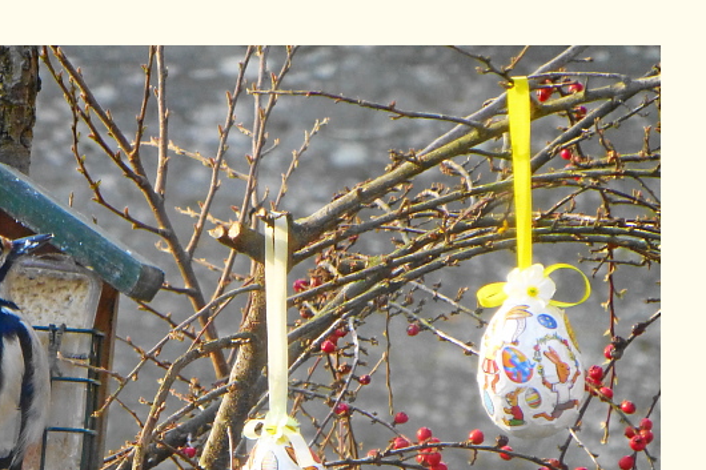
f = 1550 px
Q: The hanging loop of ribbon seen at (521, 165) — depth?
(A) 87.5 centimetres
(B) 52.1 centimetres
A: A
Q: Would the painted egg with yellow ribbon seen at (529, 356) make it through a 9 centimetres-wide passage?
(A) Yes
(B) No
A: A
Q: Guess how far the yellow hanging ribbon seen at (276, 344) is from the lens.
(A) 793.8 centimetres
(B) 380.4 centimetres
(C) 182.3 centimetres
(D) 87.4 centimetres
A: D
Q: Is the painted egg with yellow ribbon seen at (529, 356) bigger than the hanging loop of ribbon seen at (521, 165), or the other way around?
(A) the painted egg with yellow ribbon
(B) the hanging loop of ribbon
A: B
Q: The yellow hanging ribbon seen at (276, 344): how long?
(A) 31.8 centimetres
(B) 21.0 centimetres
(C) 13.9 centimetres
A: C
